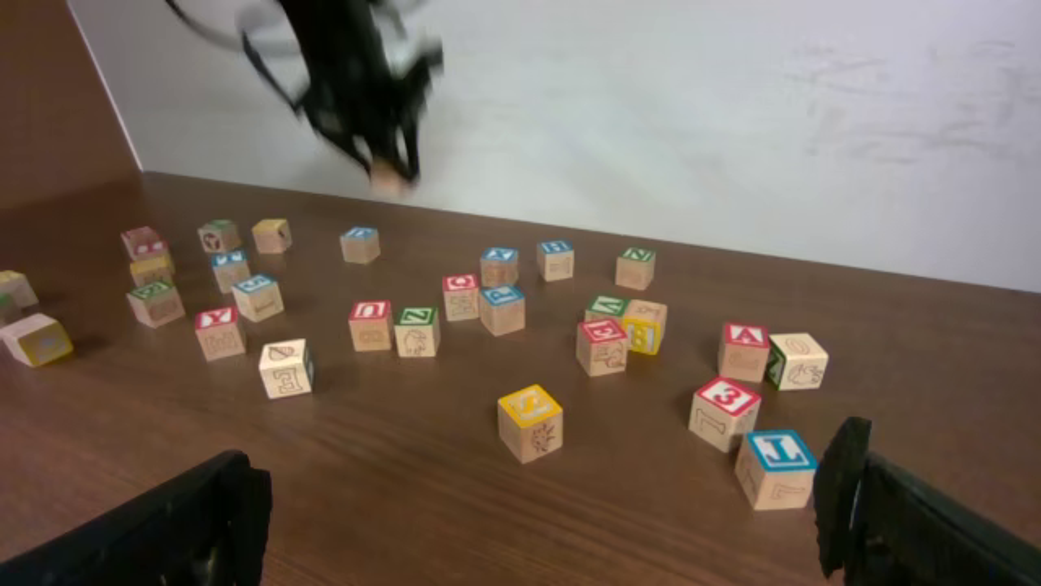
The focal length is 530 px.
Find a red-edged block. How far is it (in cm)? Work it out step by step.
Pixel: (724, 409)
Edge pixels: (708, 441), (737, 385)
Apparent span = √((737 − 708)² + (441 − 385)²) = 63 px
Real span ≈ 4.0 cm
Depth = focal length × real span ÷ apparent span = 530 × 4.0 ÷ 63 = 33.7 cm
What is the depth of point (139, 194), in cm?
83.3
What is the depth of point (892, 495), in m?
0.075
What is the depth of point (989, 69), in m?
0.440
